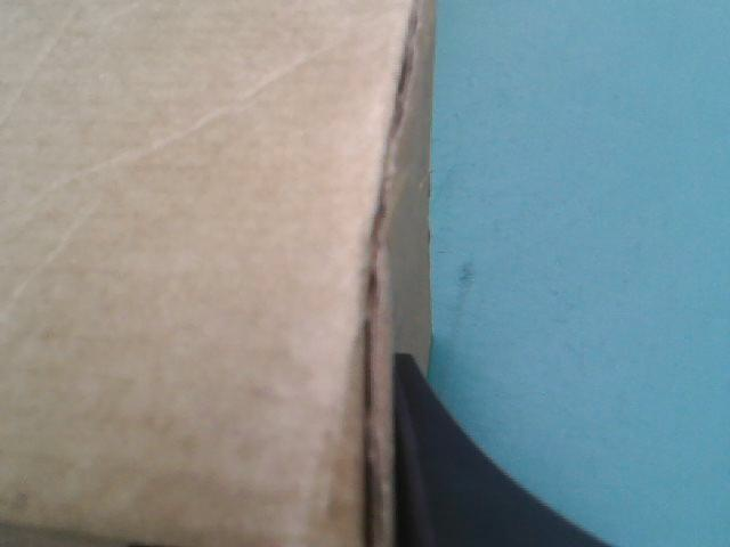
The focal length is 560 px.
The depth of the spot at (616, 312) is twenty-four centimetres.
From where the picture was taken, the spot at (526, 82) is about twenty-nine centimetres away.
The camera sees the spot at (453, 288) at a depth of twenty-six centimetres.
Along the camera's viewing axis, the spot at (534, 248) is twenty-six centimetres out.
The spot at (502, 163) lies at a distance from the spot at (526, 82) of about five centimetres.
